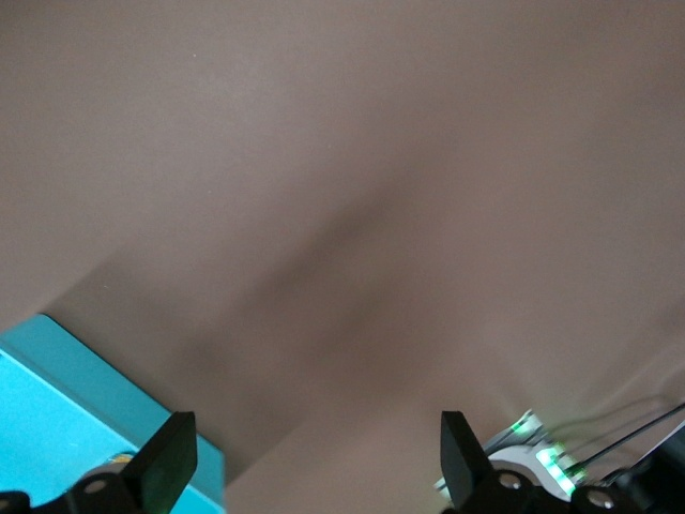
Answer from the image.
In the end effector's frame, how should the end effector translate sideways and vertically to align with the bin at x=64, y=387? Left 27.2 centimetres, then down 8.5 centimetres.
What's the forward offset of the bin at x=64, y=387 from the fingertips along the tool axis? 24.1 centimetres.
